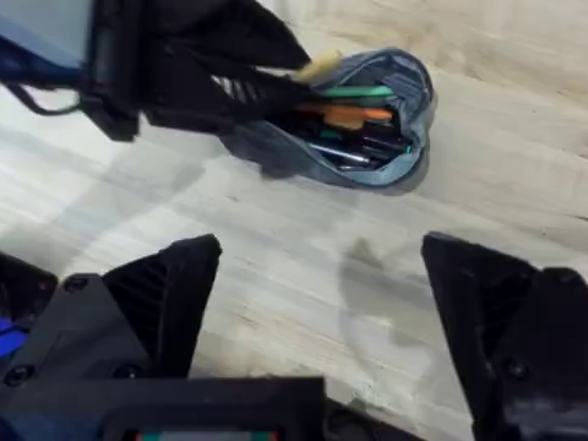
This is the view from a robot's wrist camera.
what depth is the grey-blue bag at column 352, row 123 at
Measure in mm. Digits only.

461

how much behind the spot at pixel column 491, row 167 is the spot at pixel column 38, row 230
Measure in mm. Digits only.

121

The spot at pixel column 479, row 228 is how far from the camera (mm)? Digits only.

461

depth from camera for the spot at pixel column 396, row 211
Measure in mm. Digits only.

481

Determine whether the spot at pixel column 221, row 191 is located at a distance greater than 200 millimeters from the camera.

yes

